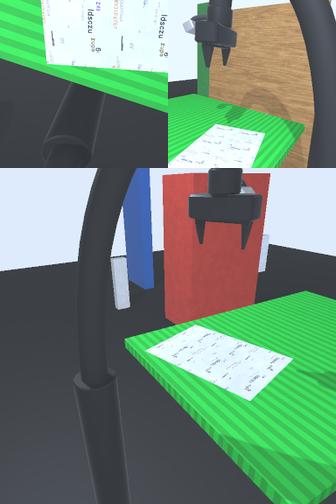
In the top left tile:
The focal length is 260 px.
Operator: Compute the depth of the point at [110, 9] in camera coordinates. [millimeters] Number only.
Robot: 341
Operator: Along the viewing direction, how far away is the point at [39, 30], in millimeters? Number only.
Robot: 379
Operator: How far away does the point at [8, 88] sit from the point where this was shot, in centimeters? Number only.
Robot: 137.2
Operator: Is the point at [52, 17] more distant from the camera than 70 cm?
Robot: no
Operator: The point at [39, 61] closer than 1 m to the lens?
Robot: yes
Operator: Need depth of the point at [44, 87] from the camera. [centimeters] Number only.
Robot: 132.8
